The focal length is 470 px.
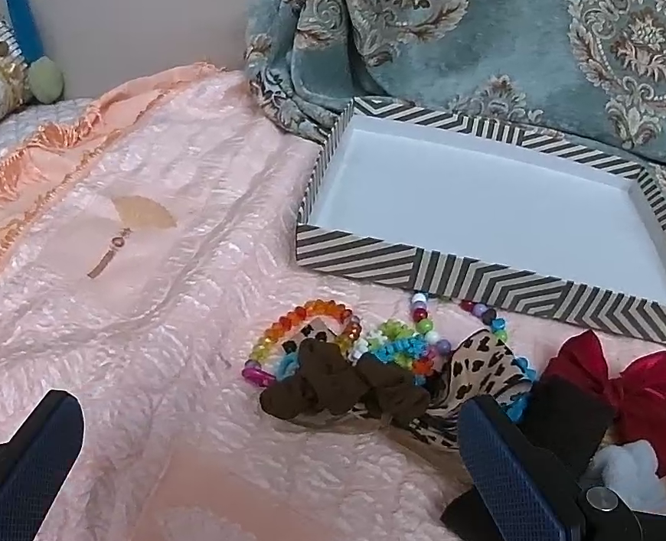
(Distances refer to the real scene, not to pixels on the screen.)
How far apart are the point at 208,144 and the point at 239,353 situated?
0.869 feet

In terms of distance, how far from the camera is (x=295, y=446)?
22.7 cm

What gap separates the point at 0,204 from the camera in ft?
1.22

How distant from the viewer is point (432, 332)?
0.28 metres

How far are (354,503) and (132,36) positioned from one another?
26.22 inches

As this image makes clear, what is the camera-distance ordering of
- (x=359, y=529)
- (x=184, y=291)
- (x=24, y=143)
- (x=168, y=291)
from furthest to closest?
(x=24, y=143) > (x=168, y=291) > (x=184, y=291) > (x=359, y=529)

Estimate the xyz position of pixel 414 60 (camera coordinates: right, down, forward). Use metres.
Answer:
(0.099, -0.239, 0.501)

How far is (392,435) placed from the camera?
0.745 ft

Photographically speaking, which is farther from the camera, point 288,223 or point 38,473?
point 288,223

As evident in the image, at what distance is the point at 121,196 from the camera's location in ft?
1.27

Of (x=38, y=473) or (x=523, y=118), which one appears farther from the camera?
(x=523, y=118)

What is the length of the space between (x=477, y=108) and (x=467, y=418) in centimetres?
46.0

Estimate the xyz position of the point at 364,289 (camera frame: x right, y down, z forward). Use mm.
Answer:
(21, 13, 316)

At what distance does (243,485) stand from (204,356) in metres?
0.08

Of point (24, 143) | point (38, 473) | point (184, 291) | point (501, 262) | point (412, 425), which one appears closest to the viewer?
point (38, 473)

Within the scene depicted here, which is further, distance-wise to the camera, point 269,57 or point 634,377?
point 269,57

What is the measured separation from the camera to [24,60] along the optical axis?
0.58 m

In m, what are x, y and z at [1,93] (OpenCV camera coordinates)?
(-0.478, -0.267, 0.533)

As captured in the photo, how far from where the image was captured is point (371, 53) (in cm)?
48.5

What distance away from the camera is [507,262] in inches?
13.64

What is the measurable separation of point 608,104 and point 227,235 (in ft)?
1.48

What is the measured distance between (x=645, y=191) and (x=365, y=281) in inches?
13.28

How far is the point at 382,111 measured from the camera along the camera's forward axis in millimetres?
464
